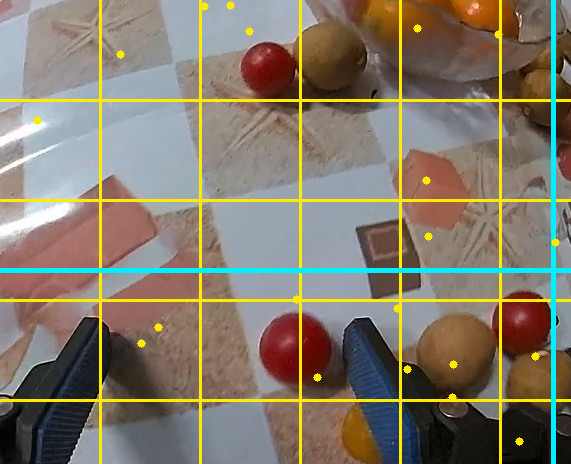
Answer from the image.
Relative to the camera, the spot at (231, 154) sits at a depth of 14.2cm.
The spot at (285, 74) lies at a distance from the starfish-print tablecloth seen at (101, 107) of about 7.1cm.
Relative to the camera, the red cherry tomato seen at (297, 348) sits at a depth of 11.1cm.
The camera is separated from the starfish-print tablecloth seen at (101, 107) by 14.2cm.
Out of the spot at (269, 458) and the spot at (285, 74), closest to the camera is the spot at (269, 458).
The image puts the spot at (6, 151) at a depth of 13.1cm.
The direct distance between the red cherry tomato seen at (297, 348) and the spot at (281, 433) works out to 3.1cm.
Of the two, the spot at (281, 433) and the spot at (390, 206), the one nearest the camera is the spot at (281, 433).
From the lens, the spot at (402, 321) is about 13.2cm away.
